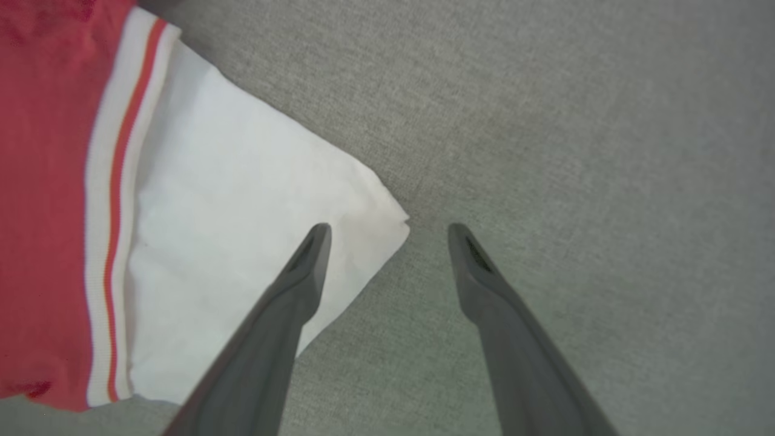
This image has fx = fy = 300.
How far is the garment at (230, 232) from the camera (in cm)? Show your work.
Physical size ~ 13.6 cm
Endpoints: (131, 381), (301, 126)
Apparent size = sqrt((301 - 131)**2 + (381 - 126)**2) = 306 px
Depth = focal length * physical size / apparent size = 300 * 13.6 / 306 = 13.3 cm
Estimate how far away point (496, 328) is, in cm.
7.3
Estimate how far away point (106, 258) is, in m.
0.12
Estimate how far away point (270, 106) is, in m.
0.12
